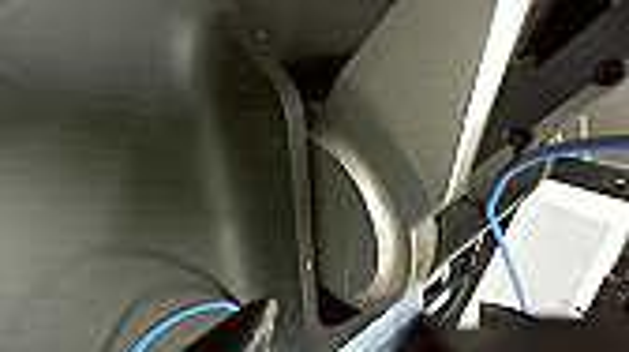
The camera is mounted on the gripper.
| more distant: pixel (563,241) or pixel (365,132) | pixel (563,241) |
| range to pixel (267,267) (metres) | 0.207 |
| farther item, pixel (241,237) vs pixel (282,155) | pixel (241,237) |
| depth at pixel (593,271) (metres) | 0.732 |
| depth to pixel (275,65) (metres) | 0.159 |
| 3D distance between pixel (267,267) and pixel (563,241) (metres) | 0.844 |
